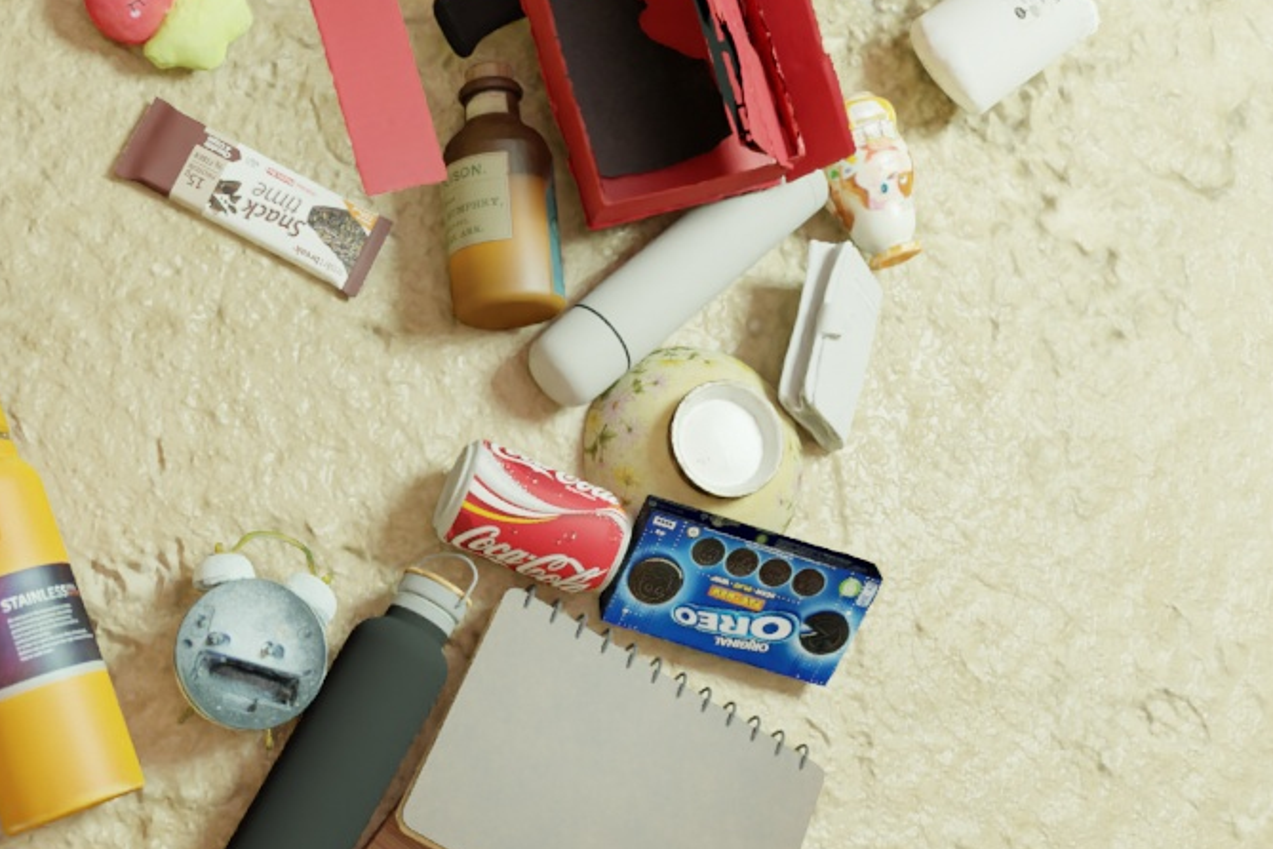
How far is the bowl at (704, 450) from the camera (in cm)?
105.3
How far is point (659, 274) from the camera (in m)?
1.049
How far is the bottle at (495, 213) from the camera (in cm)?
104.6
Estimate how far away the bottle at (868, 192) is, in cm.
111.7
